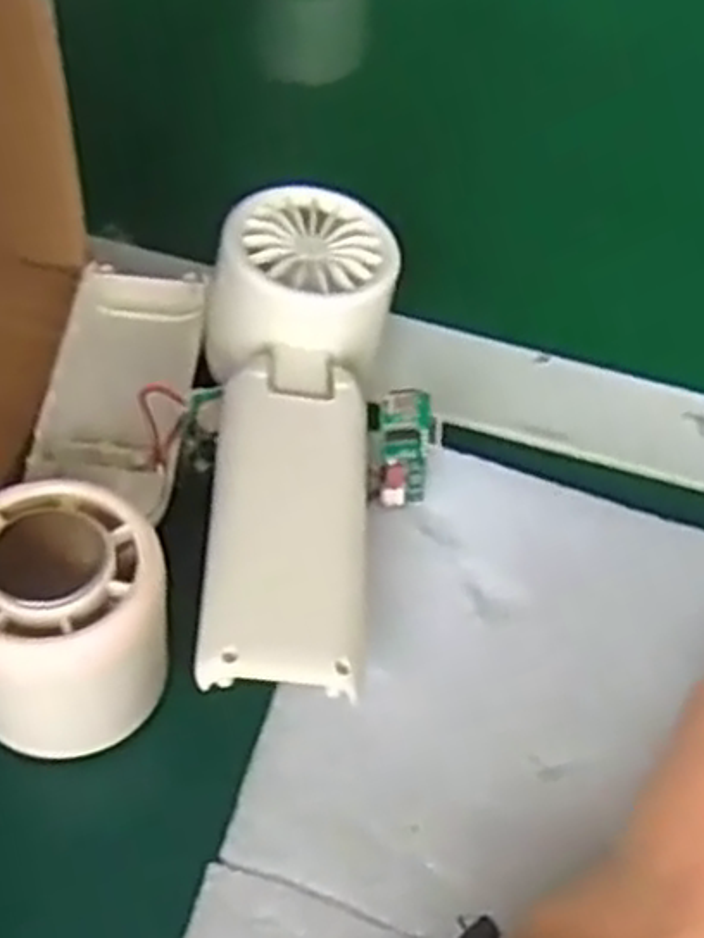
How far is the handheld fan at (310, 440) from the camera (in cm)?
34.6
